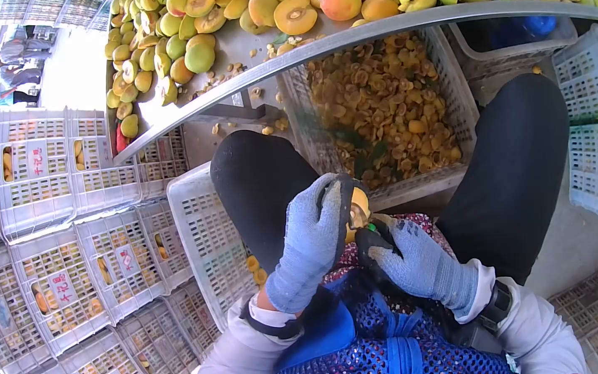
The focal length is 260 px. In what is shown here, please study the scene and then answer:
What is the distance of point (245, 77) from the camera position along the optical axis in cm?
35.5

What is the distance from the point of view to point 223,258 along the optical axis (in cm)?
85.4

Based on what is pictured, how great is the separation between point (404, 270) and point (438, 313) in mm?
87

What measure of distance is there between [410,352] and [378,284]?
0.326 feet

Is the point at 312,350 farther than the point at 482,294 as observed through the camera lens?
Yes

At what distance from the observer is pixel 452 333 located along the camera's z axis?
0.683 feet

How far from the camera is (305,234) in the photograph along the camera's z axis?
24.1 cm

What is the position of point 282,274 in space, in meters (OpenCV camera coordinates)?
(-0.018, 0.091, 0.259)

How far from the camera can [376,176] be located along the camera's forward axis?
674 mm

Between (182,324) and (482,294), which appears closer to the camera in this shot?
(482,294)

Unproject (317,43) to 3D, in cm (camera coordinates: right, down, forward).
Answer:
(2.2, -19.2, 30.6)

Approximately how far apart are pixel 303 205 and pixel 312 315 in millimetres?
166

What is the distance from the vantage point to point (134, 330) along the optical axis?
2.219ft

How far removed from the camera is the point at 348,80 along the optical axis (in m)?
0.632

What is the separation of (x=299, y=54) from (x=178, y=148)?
856mm

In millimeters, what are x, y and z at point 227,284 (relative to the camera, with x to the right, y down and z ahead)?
(-253, 335, 827)

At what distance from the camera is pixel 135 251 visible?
769 mm

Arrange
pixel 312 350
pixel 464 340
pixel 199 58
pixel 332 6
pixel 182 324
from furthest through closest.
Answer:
1. pixel 182 324
2. pixel 199 58
3. pixel 332 6
4. pixel 312 350
5. pixel 464 340

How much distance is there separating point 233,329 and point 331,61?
25.36 inches

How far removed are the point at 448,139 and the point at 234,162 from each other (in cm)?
52.9

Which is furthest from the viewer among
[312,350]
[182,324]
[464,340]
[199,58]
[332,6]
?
[182,324]

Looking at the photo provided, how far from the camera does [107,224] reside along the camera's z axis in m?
0.693
